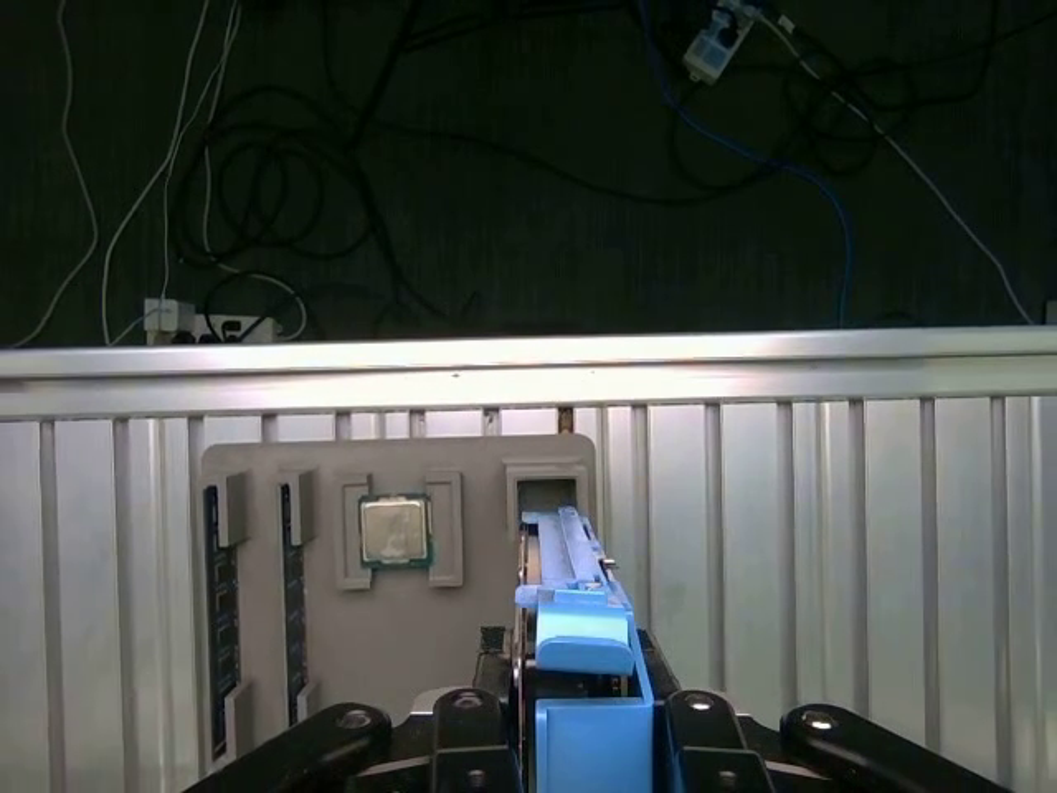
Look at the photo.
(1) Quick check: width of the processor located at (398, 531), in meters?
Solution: About 0.036 meters.
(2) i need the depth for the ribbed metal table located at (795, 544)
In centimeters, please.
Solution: About 35.8 centimeters.
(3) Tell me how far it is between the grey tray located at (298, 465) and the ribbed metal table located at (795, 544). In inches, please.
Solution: About 10.7 inches.
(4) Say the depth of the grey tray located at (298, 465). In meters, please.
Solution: About 0.341 meters.
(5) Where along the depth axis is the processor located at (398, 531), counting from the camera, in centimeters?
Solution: About 33.2 centimeters.
